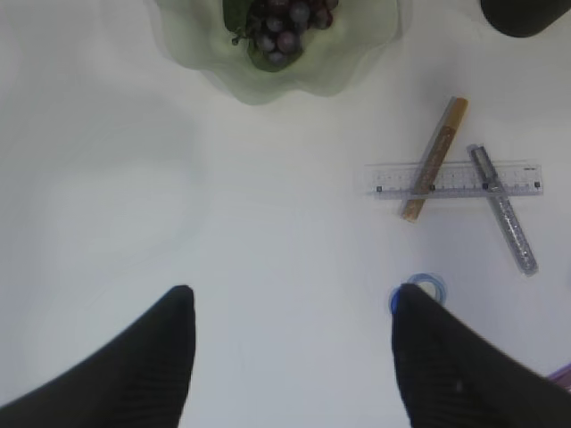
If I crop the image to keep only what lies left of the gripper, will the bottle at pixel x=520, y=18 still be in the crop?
No
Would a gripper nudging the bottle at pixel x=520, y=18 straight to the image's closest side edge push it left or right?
Right
